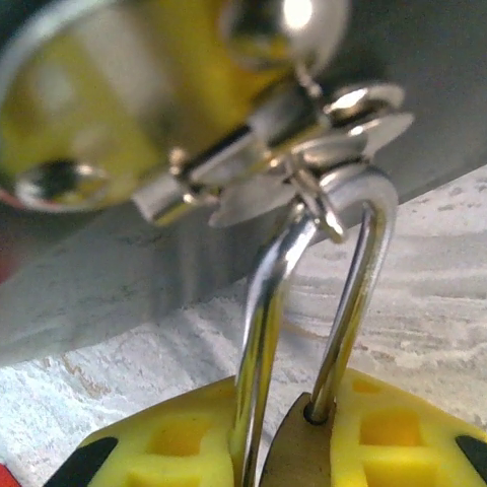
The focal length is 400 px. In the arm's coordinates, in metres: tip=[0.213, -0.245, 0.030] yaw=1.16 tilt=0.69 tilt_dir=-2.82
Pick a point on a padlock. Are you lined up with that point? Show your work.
Padlock: at (297, 462)
Spot straight below the gripper: (311, 376)
Offset right in the image: about 0.015 m, ignoring height (the point only appears left of the landing spot because of the viewpoint)
Offset up in the image: about -0.002 m
Image right, in the arm's axes = (cos(yaw), sin(yaw)) = (cos(1.16), sin(1.16)) = (0.399, 0.917)
Image up, in the arm's axes = (-sin(yaw), cos(yaw)) = (-0.917, 0.399)
Move = offset right * image right + offset up * image up = 0.015 * (0.399, 0.917) + (-0.002) * (-0.917, 0.399) = (0.008, 0.013) m
Target = tip + move = (0.213, -0.245) + (0.008, 0.013) = (0.221, -0.232) m
Length of the move = sqrt(0.008^2 + 0.013^2) = 0.015 m
Lined up (within 0.02 m)? 0.015 < 0.02, so yes
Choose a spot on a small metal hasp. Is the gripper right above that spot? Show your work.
Small metal hasp: at (327, 203)
Spot straight below the gripper: (311, 376)
Offset right in the image: about 0.024 m
Offset up in the image: about 0.039 m
Image right, in the arm's axes = (cos(yaw), sin(yaw)) = (cos(1.16), sin(1.16)) = (0.399, 0.917)
Image up, in the arm's axes = (-sin(yaw), cos(yaw)) = (-0.917, 0.399)
Move = offset right * image right + offset up * image up = 0.024 * (0.399, 0.917) + 0.039 * (-0.917, 0.399) = (-0.026, 0.038) m
Target = tip + move = (0.213, -0.245) + (-0.026, 0.038) = (0.187, -0.207) m
Length of the move = sqrt((-0.026)^2 + 0.038^2) = 0.046 m
Lined up (within 0.02 m)? 0.046 >= 0.02, so no
